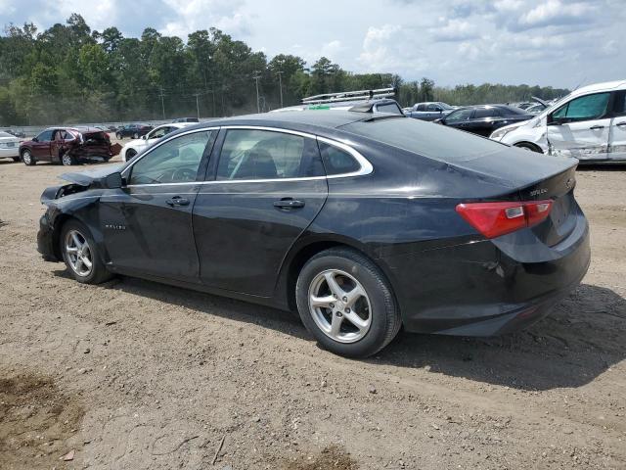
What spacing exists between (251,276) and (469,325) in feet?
5.38

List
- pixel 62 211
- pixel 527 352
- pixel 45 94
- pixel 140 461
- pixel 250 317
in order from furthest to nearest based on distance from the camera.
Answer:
pixel 45 94 → pixel 62 211 → pixel 250 317 → pixel 527 352 → pixel 140 461

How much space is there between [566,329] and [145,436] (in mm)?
2985

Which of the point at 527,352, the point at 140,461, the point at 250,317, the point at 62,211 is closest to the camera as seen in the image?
the point at 140,461

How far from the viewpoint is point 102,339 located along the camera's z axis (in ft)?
14.4

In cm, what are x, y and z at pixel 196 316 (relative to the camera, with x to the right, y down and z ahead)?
(-99, 69, 473)

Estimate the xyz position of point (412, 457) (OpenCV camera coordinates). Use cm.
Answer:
(49, 111, 276)

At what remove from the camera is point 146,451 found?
2918 millimetres

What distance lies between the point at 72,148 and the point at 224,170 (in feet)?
62.1

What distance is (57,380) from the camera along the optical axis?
12.3 ft

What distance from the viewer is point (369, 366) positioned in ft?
12.2

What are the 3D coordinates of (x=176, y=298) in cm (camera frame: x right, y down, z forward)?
(-128, 59, 521)

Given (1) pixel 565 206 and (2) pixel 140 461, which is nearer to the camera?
(2) pixel 140 461

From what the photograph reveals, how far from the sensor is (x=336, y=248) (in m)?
3.71

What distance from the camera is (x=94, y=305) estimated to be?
16.8 feet

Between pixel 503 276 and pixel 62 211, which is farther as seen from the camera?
pixel 62 211

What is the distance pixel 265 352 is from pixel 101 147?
19905mm

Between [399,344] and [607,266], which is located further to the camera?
[607,266]

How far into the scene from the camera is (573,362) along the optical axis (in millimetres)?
3596

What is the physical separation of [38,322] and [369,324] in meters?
2.97

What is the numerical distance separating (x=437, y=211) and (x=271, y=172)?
4.40 feet

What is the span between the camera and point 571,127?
12.1m

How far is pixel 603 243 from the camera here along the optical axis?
6.44m
